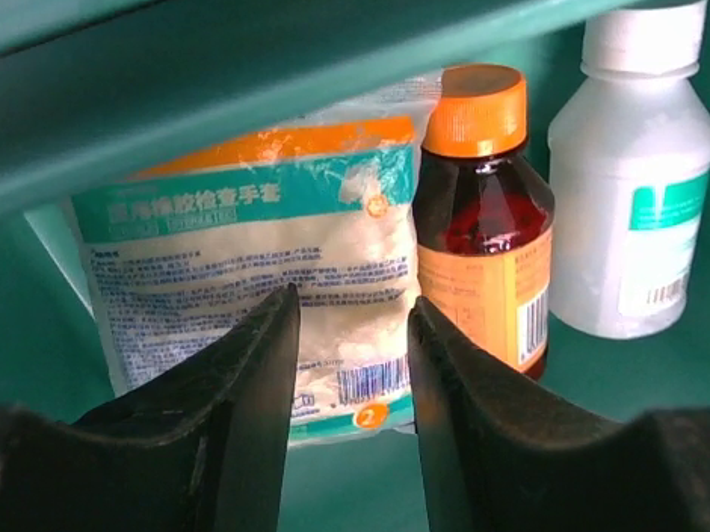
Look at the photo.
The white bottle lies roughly 8.8 cm from the fingertips.
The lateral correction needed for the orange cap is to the right.
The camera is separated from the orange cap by 15.0 cm.
